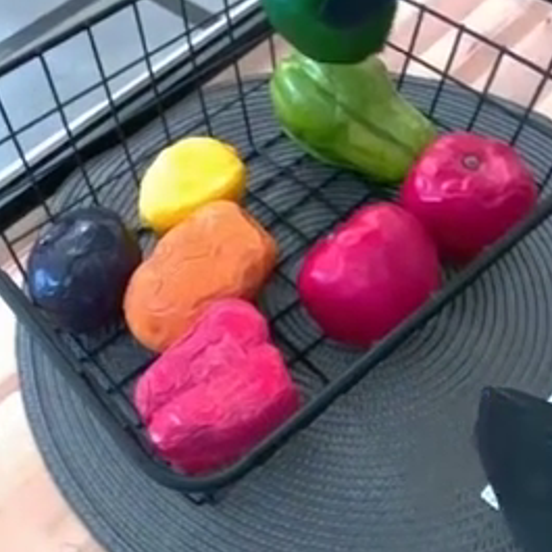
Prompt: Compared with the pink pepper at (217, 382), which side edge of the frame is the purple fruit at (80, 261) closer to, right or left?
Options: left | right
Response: left

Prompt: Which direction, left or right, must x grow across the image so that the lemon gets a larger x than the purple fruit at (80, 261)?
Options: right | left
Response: right

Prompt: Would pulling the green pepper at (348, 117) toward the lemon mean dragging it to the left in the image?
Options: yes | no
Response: yes

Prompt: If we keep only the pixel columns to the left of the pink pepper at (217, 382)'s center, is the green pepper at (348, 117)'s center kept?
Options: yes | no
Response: no

